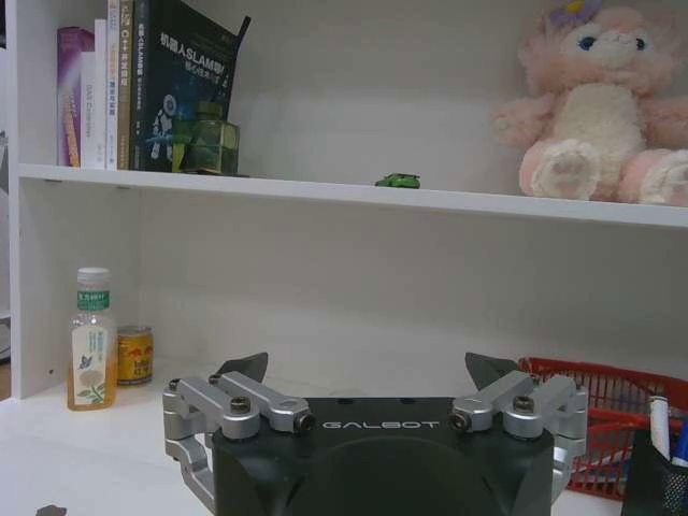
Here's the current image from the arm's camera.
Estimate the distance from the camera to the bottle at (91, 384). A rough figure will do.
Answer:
around 60 centimeters
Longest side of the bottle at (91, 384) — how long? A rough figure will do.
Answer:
around 21 centimeters
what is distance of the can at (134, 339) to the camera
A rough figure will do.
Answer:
around 68 centimeters
